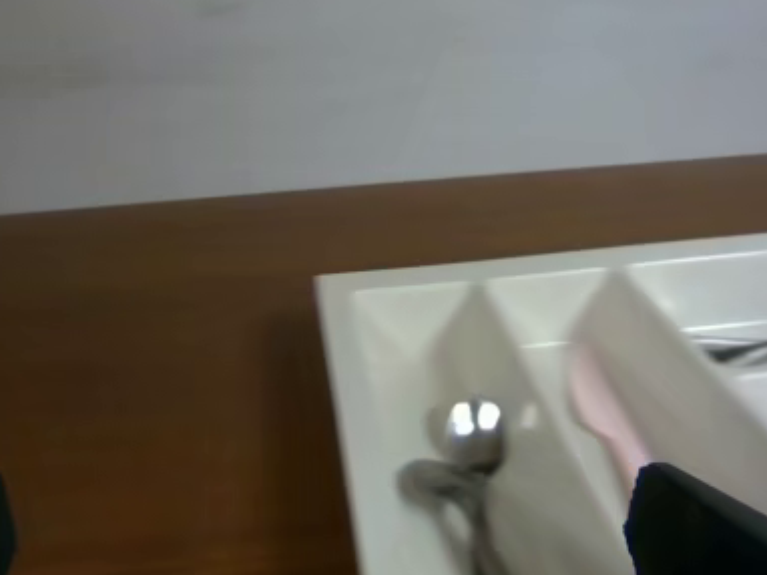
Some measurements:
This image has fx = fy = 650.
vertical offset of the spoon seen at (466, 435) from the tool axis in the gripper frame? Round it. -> Shift 14 cm down.
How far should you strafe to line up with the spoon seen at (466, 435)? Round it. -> Close to 7 cm to the right.
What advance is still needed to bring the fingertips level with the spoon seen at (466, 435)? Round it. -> About 18 cm along the axis.
